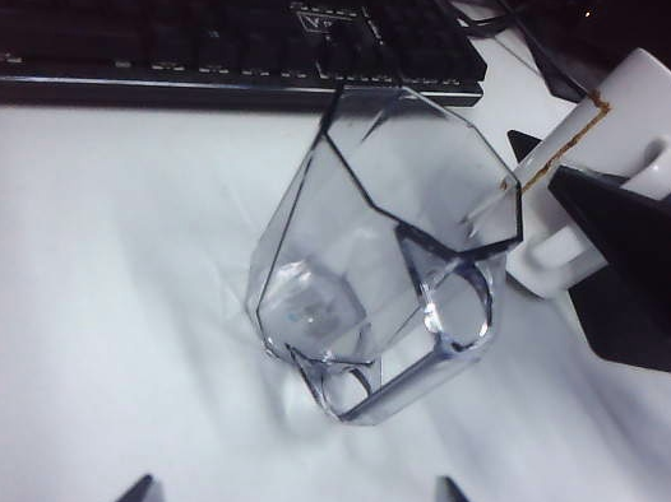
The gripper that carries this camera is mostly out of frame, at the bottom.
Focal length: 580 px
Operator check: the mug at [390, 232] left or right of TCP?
right

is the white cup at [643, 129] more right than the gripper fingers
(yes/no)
yes

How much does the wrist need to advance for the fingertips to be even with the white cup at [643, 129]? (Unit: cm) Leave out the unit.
19.2

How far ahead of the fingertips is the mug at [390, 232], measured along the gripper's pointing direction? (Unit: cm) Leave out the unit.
8.9

